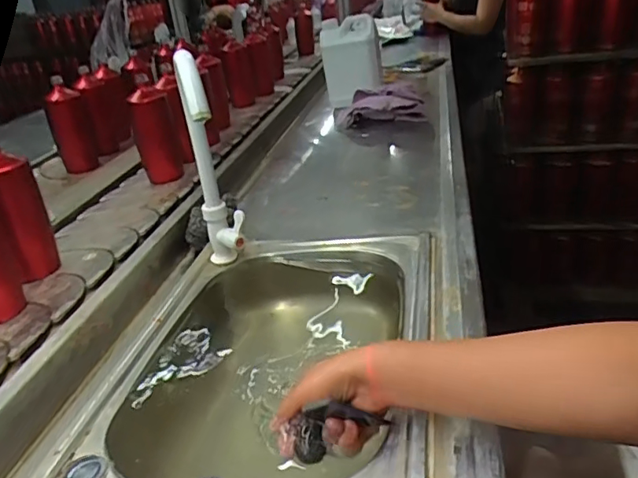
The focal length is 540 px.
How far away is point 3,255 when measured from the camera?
74.3cm

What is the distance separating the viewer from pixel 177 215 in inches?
36.33

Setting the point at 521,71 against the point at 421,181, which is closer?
the point at 421,181

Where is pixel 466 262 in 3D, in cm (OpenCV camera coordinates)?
(19.2, 3.0, 71.2)

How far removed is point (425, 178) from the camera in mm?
999

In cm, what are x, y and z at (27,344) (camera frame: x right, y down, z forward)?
(-34.5, 12.5, 64.6)

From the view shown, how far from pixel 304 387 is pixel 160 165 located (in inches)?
31.19

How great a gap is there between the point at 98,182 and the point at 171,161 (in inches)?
7.36

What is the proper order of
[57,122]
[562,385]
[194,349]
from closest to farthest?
[562,385] < [194,349] < [57,122]

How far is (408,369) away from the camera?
441 millimetres

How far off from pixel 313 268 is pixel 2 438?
1.453 feet

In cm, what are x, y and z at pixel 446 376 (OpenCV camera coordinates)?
(10.0, 10.8, 42.6)

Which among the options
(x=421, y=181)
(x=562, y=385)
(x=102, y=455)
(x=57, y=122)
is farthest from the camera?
(x=57, y=122)

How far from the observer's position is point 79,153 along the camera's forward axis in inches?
50.70

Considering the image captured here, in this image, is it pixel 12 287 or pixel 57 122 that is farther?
pixel 57 122

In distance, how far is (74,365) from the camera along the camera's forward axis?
646 millimetres

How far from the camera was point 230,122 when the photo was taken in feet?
5.226

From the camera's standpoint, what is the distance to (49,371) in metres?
0.615

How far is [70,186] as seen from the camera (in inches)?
47.30

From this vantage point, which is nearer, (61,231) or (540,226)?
(61,231)

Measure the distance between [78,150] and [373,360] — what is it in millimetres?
1075

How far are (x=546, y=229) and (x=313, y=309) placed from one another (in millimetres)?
1101

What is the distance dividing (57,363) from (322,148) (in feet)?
3.174
